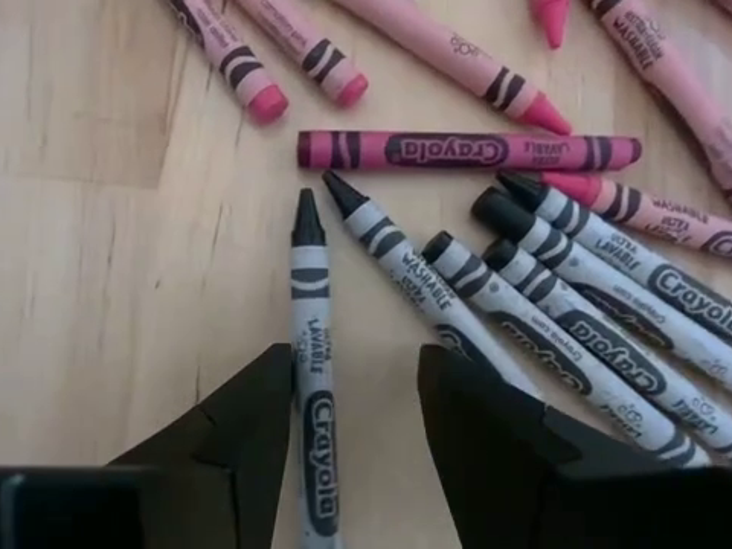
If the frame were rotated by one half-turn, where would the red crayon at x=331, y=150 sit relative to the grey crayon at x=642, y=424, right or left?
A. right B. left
A.
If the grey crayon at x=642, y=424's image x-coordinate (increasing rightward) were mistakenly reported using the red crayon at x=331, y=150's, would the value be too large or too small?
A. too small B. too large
A.
